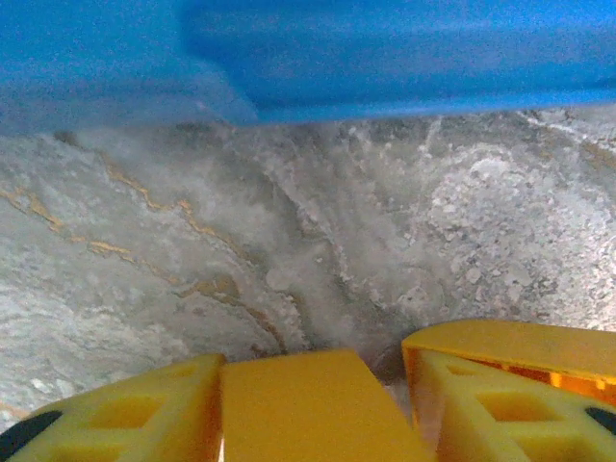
- sensor-to-yellow brick at <298, 419> distance: 67mm
- estimated depth of pixel <436, 368>: 78mm
- pixel <546, 221> depth (from camera): 99mm
- pixel <134, 248> distance to camera: 91mm
- pixel <205, 363> z-depth: 82mm
- distance between pixel <546, 221> and the yellow brick at <298, 419>: 80mm
- pixel <84, 400> z distance from camera: 67mm
- pixel <134, 248> → pixel <436, 368> length: 74mm
